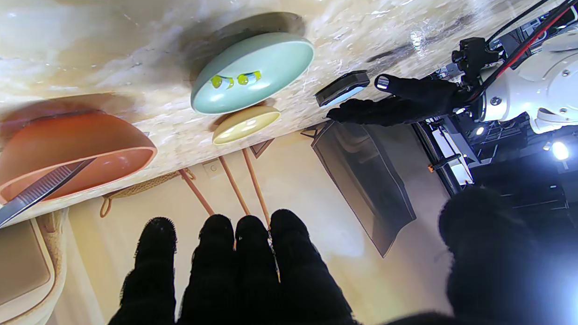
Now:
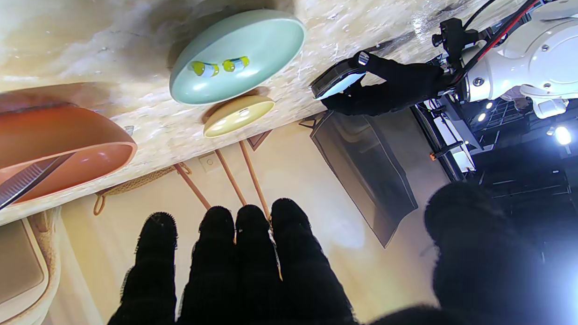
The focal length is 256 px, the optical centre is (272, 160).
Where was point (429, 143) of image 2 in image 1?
[427, 155]
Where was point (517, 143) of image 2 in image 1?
[514, 157]
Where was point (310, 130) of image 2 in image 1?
[311, 140]
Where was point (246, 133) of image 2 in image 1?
[249, 141]
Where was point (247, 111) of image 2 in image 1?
[254, 120]
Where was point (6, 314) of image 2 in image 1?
[12, 312]
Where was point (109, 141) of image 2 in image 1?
[132, 146]
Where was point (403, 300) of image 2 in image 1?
[401, 310]
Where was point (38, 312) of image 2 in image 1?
[44, 311]
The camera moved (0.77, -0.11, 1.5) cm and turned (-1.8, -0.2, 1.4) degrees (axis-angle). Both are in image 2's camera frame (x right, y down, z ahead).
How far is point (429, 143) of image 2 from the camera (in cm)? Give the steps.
Match in image 1: (427, 155)
Lens distortion: small
Corrected for the turn = (427, 155) rotated by (1.8, 0.2, -1.4) degrees = (428, 143)
Shift in x = 428 - 429 = -1 px, too small to triangulate
Depth by eye ~ 92.6 cm
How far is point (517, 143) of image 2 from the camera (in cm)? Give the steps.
Match in image 1: (514, 157)
Lens distortion: small
Corrected for the turn = (514, 157) rotated by (1.8, 0.2, -1.4) degrees = (516, 143)
Shift in x = 516 - 517 = -1 px, too small to triangulate
Depth by eye ~ 347.3 cm
